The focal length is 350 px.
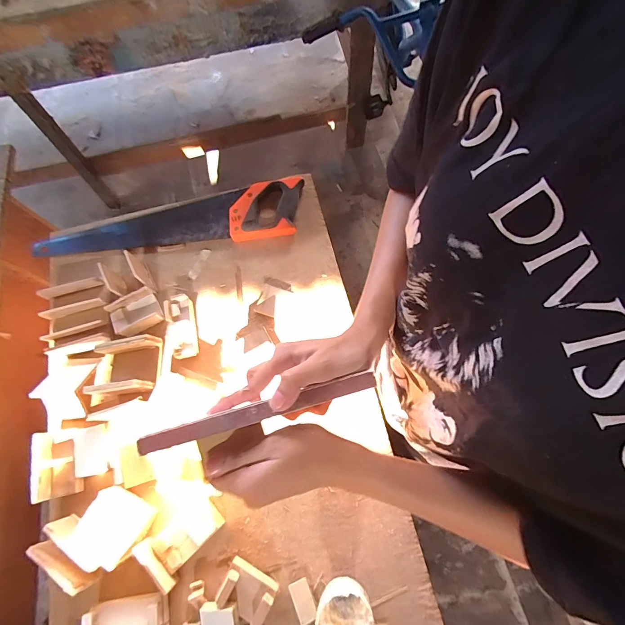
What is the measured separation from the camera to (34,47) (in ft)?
3.154

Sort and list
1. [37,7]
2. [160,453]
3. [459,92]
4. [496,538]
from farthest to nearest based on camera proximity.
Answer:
[37,7] → [160,453] → [496,538] → [459,92]

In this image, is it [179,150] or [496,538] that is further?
[179,150]

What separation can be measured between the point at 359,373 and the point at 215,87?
6.874 ft

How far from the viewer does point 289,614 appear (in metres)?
0.469

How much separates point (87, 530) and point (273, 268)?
470 millimetres

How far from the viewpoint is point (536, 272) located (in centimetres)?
18.5

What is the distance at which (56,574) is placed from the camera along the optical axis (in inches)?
17.99

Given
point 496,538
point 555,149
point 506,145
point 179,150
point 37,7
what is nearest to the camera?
point 555,149

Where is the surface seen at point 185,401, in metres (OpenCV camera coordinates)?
(-0.195, 0.137, 0.532)

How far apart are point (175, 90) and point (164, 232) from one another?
157.7cm

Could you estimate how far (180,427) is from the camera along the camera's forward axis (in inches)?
10.25

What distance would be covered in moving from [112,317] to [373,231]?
1.157m

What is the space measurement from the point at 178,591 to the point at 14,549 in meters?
0.385

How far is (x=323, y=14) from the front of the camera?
1081mm

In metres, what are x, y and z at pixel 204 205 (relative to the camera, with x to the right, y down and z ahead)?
(-0.209, -0.208, 0.672)

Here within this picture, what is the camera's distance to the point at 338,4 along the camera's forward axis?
106.7 cm

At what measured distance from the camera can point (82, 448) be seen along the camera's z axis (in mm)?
526

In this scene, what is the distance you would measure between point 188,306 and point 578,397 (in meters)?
0.552

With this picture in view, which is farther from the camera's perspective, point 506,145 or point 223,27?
point 223,27

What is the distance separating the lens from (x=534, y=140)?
174mm

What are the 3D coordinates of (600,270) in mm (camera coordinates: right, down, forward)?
(133, -20, 159)

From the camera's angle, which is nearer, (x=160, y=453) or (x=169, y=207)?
(x=160, y=453)
